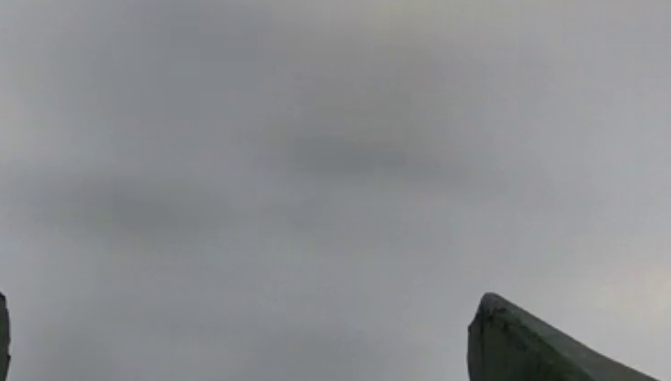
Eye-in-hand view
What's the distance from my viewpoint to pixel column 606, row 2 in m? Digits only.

0.247

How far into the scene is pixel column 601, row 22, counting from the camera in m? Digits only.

0.248

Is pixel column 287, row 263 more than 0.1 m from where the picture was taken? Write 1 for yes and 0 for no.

1

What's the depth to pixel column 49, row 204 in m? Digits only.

0.241

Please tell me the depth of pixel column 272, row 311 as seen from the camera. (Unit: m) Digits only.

0.258

